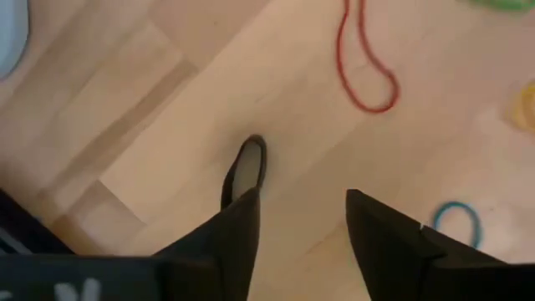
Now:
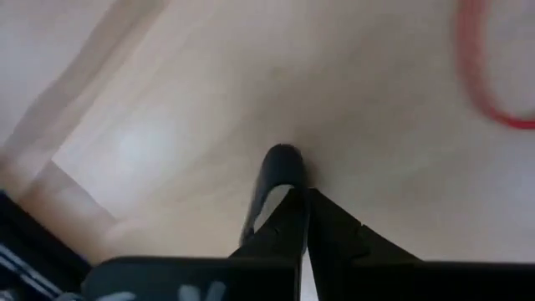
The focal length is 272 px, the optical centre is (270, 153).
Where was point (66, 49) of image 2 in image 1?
[131, 99]
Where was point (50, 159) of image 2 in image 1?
[97, 179]
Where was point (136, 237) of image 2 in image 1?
[158, 238]
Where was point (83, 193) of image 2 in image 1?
[117, 205]
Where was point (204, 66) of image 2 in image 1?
[220, 101]
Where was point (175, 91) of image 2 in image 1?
[201, 117]
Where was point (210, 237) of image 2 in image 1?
hidden
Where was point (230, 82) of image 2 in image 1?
[235, 109]
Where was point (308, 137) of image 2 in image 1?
[280, 135]
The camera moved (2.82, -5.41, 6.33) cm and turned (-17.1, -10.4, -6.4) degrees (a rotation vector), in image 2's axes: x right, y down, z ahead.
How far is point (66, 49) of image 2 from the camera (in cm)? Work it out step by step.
Match in image 1: (131, 99)
Lens distortion: small
Without the rotation = (131, 99) rotated by (17.1, 10.4, 6.4) degrees = (188, 0)
Disparity in x = 188 - 66 = 122 px
Pixels from centre = 188 - 270 = -82 px
Depth = (focal length × move right - pixels from centre × move ahead) / disparity = (272 × 2.82 - (-82) × 6.33) / 122 = (767.04 - (-519.06)) / 122 = 1286.1 / 122 = 10.5 cm
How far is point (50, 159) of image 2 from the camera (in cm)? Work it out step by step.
Match in image 1: (97, 179)
Lens distortion: small
Without the rotation = (97, 179) rotated by (17.1, 10.4, 6.4) degrees = (159, 83)
Disparity in x = 159 - 50 = 109 px
Pixels from centre = 159 - 270 = -111 px
Depth = (focal length × move right - pixels from centre × move ahead) / disparity = (272 × 2.82 - (-111) × 6.33) / 109 = (767.04 - (-702.63)) / 109 = 1469.67 / 109 = 13.5 cm
